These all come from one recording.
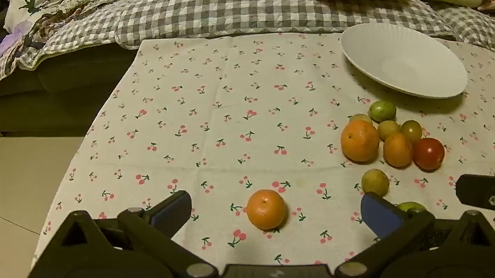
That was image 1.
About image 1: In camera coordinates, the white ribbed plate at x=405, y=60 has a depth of 16 inches.
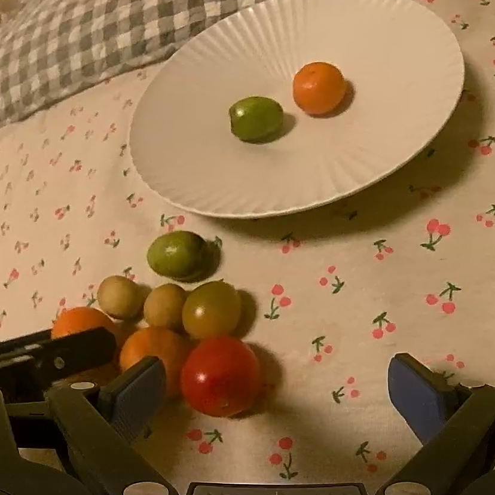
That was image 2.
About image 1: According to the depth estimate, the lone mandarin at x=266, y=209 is 8 inches from the camera.
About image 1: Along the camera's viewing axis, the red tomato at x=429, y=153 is 10 inches out.
